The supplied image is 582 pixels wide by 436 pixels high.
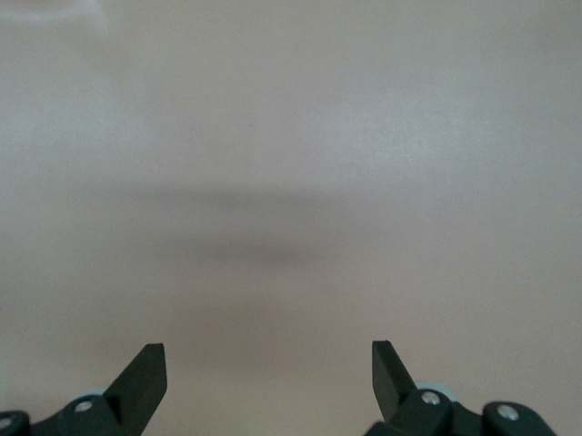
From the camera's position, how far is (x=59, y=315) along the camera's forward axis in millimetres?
703

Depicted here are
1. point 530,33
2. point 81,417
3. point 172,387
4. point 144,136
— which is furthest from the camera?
point 172,387

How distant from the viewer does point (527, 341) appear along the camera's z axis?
595 millimetres

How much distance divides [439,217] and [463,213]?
0.038 metres

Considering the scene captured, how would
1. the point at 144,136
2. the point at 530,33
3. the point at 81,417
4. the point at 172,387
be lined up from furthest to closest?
the point at 172,387 → the point at 144,136 → the point at 530,33 → the point at 81,417

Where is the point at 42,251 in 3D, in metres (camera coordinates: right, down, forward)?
(-0.495, 0.063, 0.687)

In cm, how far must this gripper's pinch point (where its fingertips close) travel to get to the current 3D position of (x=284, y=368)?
54.1

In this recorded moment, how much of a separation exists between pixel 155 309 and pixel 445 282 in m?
0.532

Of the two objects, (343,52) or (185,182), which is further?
(185,182)

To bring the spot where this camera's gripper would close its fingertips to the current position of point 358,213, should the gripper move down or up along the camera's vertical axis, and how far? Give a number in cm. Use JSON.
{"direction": "up", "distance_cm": 7.1}

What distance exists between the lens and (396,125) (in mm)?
571

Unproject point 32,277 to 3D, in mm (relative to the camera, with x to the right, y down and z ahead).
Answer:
(-524, 117, 699)

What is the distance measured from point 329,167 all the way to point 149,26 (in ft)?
1.285

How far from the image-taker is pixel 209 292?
655mm

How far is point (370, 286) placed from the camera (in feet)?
2.020

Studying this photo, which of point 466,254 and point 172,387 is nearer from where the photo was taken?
point 466,254

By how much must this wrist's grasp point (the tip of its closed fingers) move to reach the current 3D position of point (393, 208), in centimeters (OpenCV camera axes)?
(17.9, -7.8, 42.8)

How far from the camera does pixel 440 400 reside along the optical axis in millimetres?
103

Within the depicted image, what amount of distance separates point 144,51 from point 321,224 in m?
0.430

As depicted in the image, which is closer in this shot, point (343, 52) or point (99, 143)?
point (343, 52)

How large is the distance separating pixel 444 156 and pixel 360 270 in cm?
23.4

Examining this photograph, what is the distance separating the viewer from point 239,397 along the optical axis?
68.0 cm

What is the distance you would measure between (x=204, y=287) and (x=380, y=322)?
327 millimetres

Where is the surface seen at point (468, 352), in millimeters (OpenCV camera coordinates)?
(307, 234, 611)

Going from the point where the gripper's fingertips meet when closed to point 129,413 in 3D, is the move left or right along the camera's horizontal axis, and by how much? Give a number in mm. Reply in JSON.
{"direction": "left", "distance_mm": 45}

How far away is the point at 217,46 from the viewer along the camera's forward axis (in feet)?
1.928

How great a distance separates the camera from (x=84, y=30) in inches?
24.10
